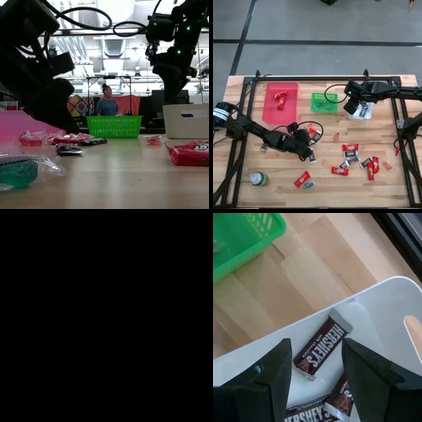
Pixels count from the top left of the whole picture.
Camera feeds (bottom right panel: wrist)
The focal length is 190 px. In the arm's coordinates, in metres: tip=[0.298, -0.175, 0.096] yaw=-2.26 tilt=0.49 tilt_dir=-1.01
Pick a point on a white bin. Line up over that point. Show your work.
White bin: pixel (391, 309)
Spot straight below the gripper: (298, 343)
Gap right in the image ≈ 0.086 m
Gap up in the image ≈ 0.034 m
Image right, in the arm's axes = (cos(yaw), sin(yaw)) = (cos(-2.26), sin(-2.26)) = (-0.636, -0.772)
Image up, in the arm's axes = (-sin(yaw), cos(yaw)) = (0.772, -0.636)
Move = gap right * image right + gap up * image up = 0.086 * (-0.636, -0.772) + 0.034 * (0.772, -0.636) = (-0.028, -0.088) m
New position = tip + move = (0.298, -0.175) + (-0.028, -0.088) = (0.270, -0.263) m
Length of the move = sqrt((-0.028)^2 + (-0.088)^2) = 0.092 m
Lined up to begin with (within 0.02 m)? 0.092 >= 0.02, so no
